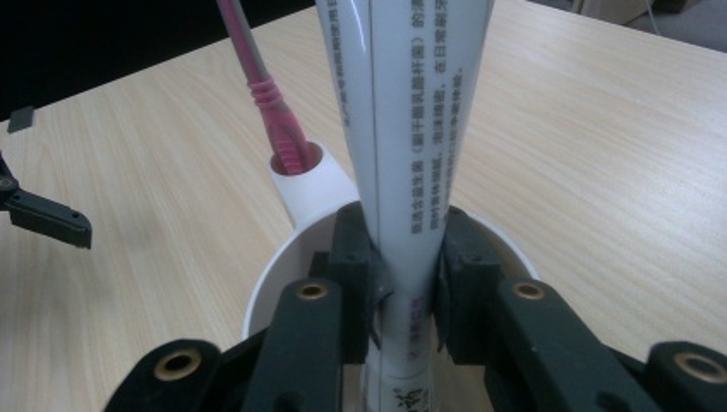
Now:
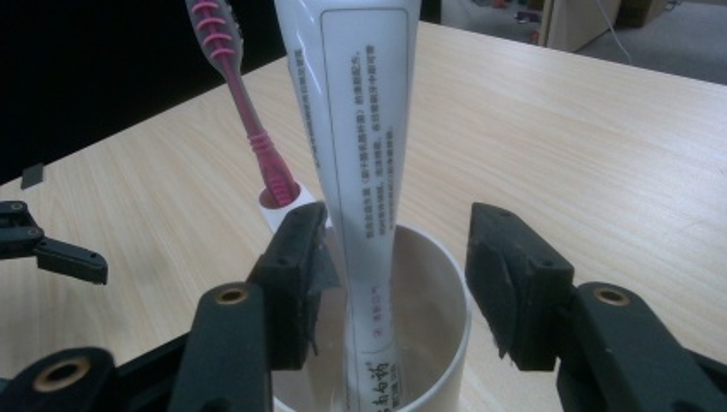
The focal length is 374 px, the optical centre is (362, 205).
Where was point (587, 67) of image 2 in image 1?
[643, 45]
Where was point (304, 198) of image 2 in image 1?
[324, 169]
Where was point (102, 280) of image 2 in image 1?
[85, 244]
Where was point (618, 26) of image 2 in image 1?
[654, 10]
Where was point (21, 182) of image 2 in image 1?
[8, 125]
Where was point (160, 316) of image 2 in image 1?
[149, 287]
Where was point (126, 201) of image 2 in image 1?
[120, 155]
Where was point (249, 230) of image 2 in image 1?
[253, 199]
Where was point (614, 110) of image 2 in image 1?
[674, 96]
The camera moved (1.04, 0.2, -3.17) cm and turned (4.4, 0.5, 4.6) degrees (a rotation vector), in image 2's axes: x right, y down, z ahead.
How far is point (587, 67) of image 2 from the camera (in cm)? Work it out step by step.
Match in image 1: (643, 45)
Lens distortion: small
With the camera's turn undone = (643, 45) rotated by (-4.4, -0.5, -4.6) degrees = (617, 58)
Parallax in x = 617 - 587 = 30 px
Pixels from centre = 617 - 362 = 255 px
Depth = (focal length * move right - pixels from centre * move ahead) / parallax = (374 * 1.04 - 255 * (-3.17)) / 30 = (388.96 - (-808.35)) / 30 = 1197.31 / 30 = 39.9 cm
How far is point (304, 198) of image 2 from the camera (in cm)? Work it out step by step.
Match in image 1: (324, 169)
Lens distortion: small
With the camera's turn undone = (324, 169) rotated by (-4.4, -0.5, -4.6) degrees = (319, 201)
Parallax in x = 319 - 304 = 15 px
Pixels from centre = 319 - 362 = -43 px
Depth = (focal length * move right - pixels from centre * move ahead) / parallax = (374 * 1.04 - (-43) * (-3.17)) / 15 = (388.96 - 136.31) / 15 = 252.65 / 15 = 16.8 cm
